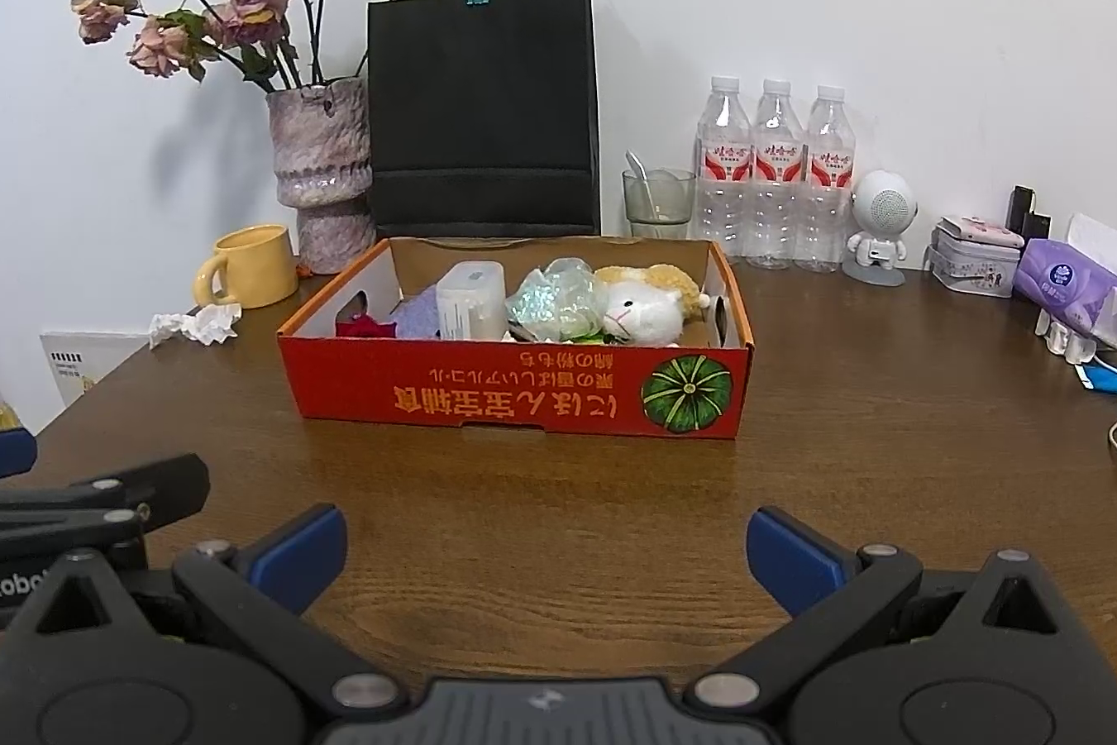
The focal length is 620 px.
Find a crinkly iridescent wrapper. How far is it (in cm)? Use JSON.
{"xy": [556, 298], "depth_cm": 47.1}
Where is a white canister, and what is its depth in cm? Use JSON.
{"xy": [470, 298], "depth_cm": 45.0}
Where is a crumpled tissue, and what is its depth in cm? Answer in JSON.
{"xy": [197, 325], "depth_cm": 59.2}
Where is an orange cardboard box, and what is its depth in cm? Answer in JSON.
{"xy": [515, 398], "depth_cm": 41.5}
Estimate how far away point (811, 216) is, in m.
0.69
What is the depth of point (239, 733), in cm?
4.4
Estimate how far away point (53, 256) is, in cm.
96.0
